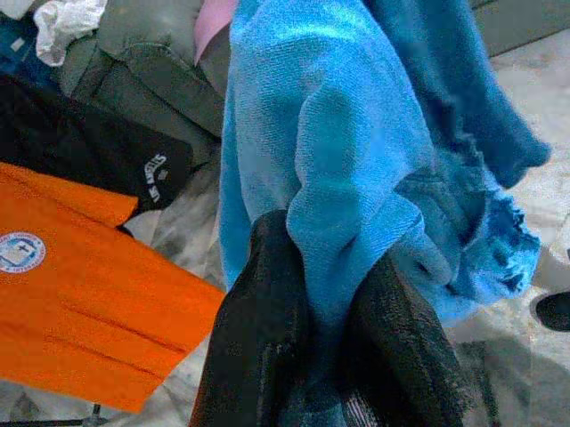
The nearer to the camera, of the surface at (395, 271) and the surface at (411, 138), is the surface at (395, 271).
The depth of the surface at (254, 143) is 9.9 centimetres.
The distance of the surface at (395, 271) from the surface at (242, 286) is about 2.8 centimetres.
